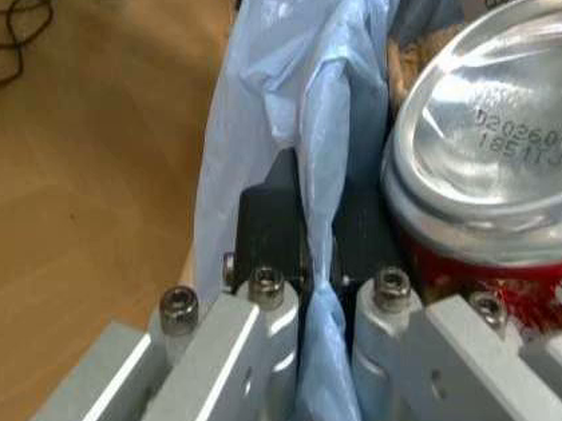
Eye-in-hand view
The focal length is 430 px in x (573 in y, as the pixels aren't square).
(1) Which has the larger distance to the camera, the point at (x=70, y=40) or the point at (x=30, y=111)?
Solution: The point at (x=70, y=40)
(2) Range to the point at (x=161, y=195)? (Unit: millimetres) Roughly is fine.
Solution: 1053 mm
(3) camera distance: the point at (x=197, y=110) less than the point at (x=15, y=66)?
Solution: No
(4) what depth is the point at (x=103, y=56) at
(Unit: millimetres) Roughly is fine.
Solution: 1153 mm
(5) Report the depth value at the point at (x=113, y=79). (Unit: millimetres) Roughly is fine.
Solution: 1135 mm
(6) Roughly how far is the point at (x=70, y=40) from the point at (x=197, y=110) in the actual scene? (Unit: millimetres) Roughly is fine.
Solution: 365 mm
